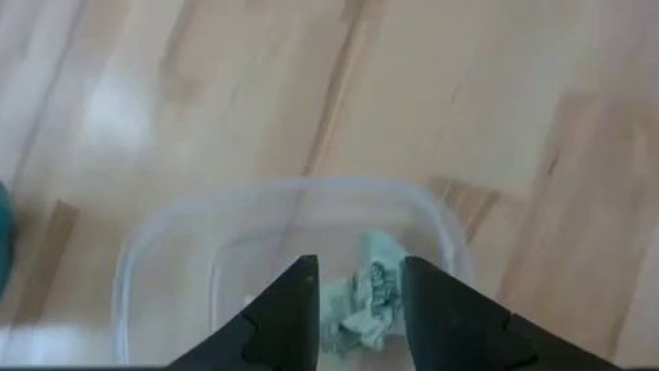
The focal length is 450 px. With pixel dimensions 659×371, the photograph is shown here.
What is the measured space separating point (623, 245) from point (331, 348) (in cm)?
12.1

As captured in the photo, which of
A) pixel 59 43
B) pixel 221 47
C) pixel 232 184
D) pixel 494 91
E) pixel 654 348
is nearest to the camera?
pixel 654 348

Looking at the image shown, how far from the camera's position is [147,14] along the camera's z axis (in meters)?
0.283

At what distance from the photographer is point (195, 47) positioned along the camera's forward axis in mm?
262

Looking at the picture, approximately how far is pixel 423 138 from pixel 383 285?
2.66 inches

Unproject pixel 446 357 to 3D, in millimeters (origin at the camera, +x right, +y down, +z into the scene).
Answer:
(20, 30, 76)

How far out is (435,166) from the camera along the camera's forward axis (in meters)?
0.197

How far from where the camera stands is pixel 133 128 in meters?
0.268

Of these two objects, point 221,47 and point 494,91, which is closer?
point 494,91

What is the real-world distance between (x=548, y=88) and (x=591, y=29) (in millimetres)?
29

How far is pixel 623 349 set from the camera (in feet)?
0.520

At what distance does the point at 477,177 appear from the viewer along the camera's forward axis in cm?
18.9

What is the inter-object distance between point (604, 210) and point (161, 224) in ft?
0.699

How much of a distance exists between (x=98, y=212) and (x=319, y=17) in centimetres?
17.3

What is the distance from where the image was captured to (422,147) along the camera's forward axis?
201 mm

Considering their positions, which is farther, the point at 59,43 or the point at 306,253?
the point at 59,43

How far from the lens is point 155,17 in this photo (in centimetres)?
28.0

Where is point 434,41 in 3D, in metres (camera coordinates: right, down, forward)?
(0.048, -0.066, 0.208)

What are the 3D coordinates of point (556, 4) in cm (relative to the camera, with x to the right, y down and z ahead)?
(9.7, -7.7, 19.2)

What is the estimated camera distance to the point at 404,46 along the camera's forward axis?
0.701 ft

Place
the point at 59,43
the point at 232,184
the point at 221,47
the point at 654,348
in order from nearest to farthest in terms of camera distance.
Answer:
the point at 654,348 → the point at 232,184 → the point at 221,47 → the point at 59,43

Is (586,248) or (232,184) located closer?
(586,248)

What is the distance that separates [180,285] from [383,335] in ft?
0.378
